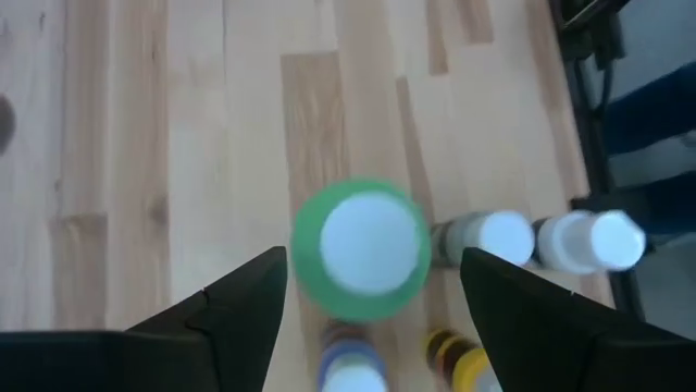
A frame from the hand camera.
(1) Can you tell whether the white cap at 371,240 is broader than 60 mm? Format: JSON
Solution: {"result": false}
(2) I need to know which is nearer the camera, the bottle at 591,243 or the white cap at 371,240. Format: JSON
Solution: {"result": "white cap"}
